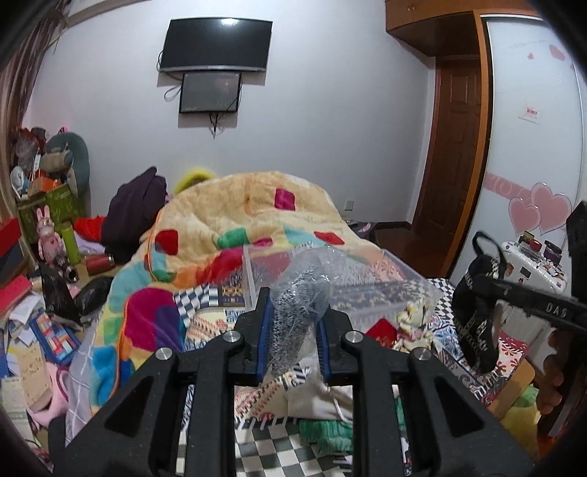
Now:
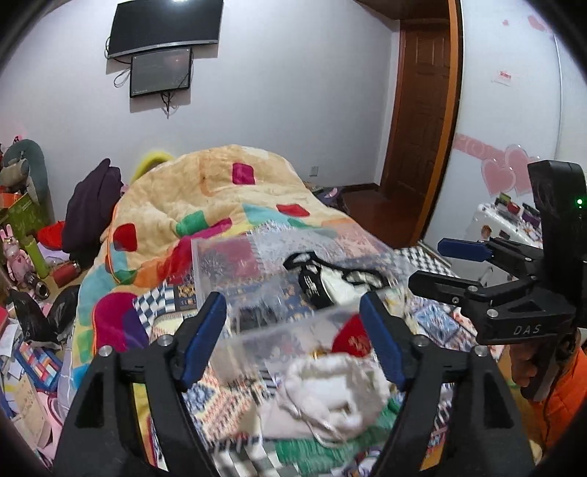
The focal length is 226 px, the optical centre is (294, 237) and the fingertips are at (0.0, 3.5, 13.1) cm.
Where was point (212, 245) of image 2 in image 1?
[254, 258]
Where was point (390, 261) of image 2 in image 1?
[415, 287]
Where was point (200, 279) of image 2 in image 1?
[253, 276]
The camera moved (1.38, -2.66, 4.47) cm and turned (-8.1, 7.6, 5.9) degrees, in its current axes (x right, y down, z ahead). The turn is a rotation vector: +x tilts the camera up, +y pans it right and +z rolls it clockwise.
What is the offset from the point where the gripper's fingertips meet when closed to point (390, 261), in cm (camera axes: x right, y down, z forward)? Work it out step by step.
Match in image 1: (415, 287)
Lens distortion: too large to triangulate
Estimated depth ≈ 30.3 cm
Right of the camera ≈ 13.8 cm
Down from the camera ≈ 3.4 cm
Offset = (right, down, depth) − fingertips = (13.8, 3.4, 30.3) − (0.0, 3.5, 13.1) = (13.8, -0.1, 17.2) cm
If I closed now, would that point be between the fingertips? no
